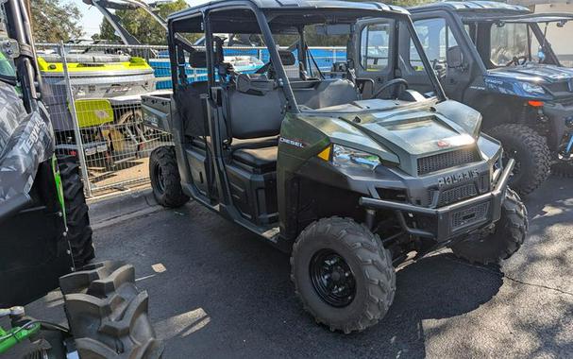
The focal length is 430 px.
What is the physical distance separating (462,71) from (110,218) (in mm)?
4918

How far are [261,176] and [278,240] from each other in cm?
54

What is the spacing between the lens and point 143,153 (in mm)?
7262

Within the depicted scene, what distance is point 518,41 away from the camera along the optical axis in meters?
6.42

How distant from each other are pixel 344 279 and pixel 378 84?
4.19 metres

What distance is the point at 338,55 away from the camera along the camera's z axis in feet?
42.0

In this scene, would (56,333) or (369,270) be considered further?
(369,270)

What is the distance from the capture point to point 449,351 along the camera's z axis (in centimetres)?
269

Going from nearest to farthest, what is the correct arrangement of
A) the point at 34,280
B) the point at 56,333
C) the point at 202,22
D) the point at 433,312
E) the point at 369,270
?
the point at 56,333
the point at 34,280
the point at 369,270
the point at 433,312
the point at 202,22

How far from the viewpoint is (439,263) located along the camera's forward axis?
3.82 metres

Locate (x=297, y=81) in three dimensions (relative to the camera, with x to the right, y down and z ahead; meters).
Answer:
(0.10, -0.88, 3.90)

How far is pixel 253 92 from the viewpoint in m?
3.42

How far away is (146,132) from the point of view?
23.5 feet

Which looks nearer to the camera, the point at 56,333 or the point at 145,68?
the point at 56,333

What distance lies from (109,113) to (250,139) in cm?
326

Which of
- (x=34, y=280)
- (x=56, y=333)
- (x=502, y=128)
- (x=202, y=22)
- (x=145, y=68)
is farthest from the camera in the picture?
(x=145, y=68)

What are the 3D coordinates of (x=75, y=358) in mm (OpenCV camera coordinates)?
(-758, 642, 1559)

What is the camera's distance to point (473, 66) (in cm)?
569

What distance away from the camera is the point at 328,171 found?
276cm

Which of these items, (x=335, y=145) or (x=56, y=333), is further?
(x=335, y=145)

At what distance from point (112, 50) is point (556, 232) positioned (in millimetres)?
7433

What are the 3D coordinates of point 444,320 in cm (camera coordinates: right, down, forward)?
(109, 98, 301)

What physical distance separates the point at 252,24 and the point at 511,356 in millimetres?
3421
